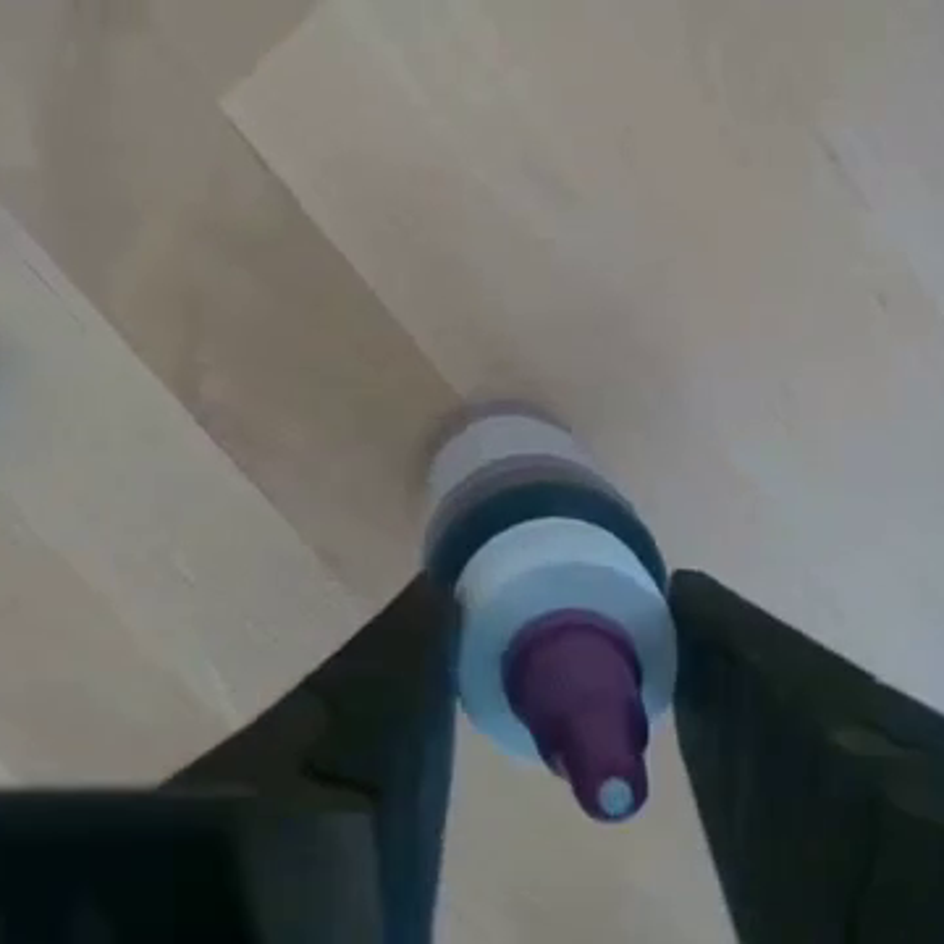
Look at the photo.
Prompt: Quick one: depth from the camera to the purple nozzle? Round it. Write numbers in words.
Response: Three inches.

